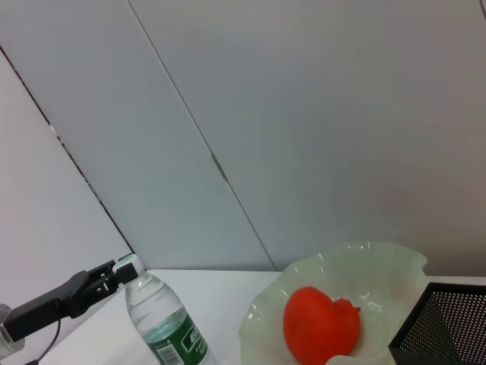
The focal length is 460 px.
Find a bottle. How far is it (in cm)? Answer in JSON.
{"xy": [164, 323], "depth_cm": 53.4}
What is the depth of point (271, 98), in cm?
56.9
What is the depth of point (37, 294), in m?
0.878
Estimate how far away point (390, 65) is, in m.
0.464
